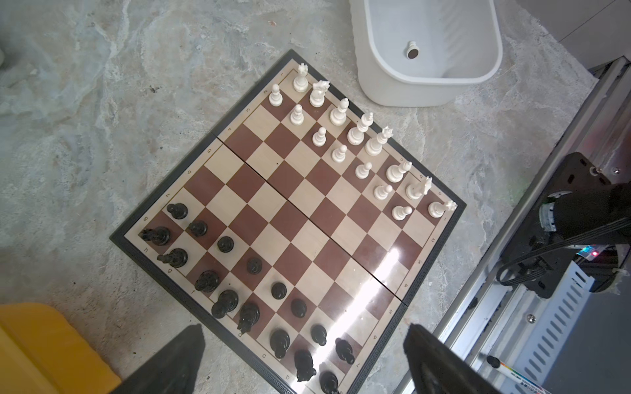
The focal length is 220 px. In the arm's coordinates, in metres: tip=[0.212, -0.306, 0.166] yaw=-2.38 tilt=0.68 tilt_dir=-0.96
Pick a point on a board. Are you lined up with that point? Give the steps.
Board: pixel (280, 211)
Where the gripper would land if lowered straight down: (285, 291)
Error right in the picture ≈ -0.008 m
Error up in the picture ≈ 0.079 m
Picture right, in the arm's axes = (cos(yaw), sin(yaw)) = (cos(-2.38), sin(-2.38)) = (-0.724, -0.690)
Picture up, in the arm's axes = (-sin(yaw), cos(yaw)) = (0.690, -0.724)
Move = error right × picture right + error up × picture up = -0.008 × (-0.724, -0.690) + 0.079 × (0.690, -0.724) = (0.060, -0.052) m
Target = tip + move = (0.212, -0.306) + (0.060, -0.052) = (0.272, -0.358) m
Distance to move = √(0.060² + (-0.052)²) = 0.079 m
Lined up (within 0.02 m)? 0.079 ≥ 0.02, so no
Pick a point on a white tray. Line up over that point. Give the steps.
White tray: pixel (403, 92)
Where the gripper would land if lowered straight down: (285, 291)
Error right in the picture ≈ 0.133 m
Error up in the picture ≈ 0.209 m
Picture right, in the arm's axes = (cos(yaw), sin(yaw)) = (cos(-2.38), sin(-2.38)) = (-0.724, -0.690)
Picture up, in the arm's axes = (-sin(yaw), cos(yaw)) = (0.690, -0.724)
Move = error right × picture right + error up × picture up = 0.133 × (-0.724, -0.690) + 0.209 × (0.690, -0.724) = (0.048, -0.243) m
Target = tip + move = (0.212, -0.306) + (0.048, -0.243) = (0.260, -0.549) m
Distance to move = √(0.048² + (-0.243)²) = 0.248 m
Lined up before the move (within 0.02 m)? 0.248 ≥ 0.02, so no
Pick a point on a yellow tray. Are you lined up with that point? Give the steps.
Yellow tray: pixel (44, 341)
Where the gripper would land if lowered straight down: (285, 291)
Error right in the picture ≈ -0.195 m
Error up in the picture ≈ -0.028 m
Picture right, in the arm's axes = (cos(yaw), sin(yaw)) = (cos(-2.38), sin(-2.38)) = (-0.724, -0.690)
Picture up, in the arm's axes = (-sin(yaw), cos(yaw)) = (0.690, -0.724)
Move = error right × picture right + error up × picture up = -0.195 × (-0.724, -0.690) + (-0.028) × (0.690, -0.724) = (0.122, 0.155) m
Target = tip + move = (0.212, -0.306) + (0.122, 0.155) = (0.334, -0.151) m
Distance to move = √(0.122² + 0.155²) = 0.197 m
Lined up (within 0.02 m)? 0.197 ≥ 0.02, so no
